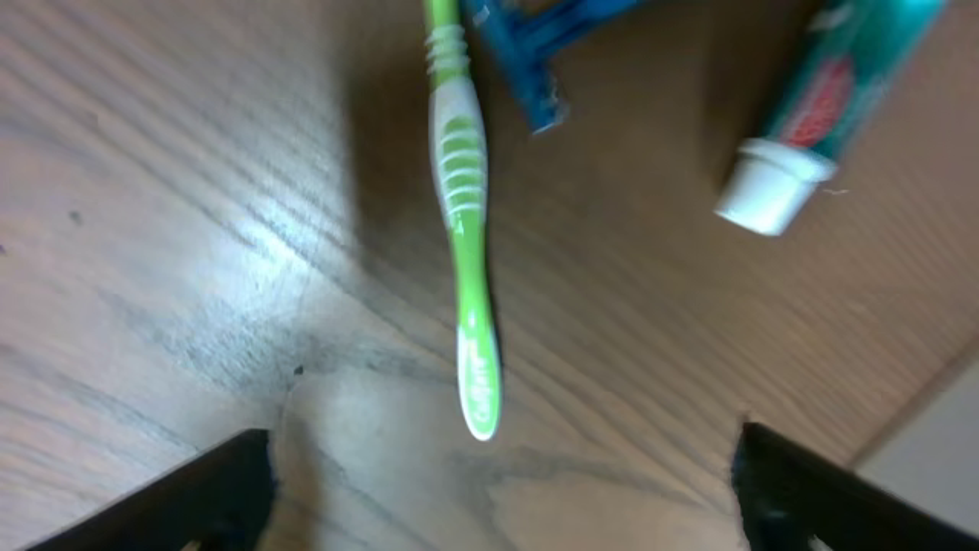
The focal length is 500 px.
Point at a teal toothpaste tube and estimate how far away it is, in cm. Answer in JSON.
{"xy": [865, 31], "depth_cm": 12.3}
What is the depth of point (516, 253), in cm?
15.5
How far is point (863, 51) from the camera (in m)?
0.124
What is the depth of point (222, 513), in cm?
7.9
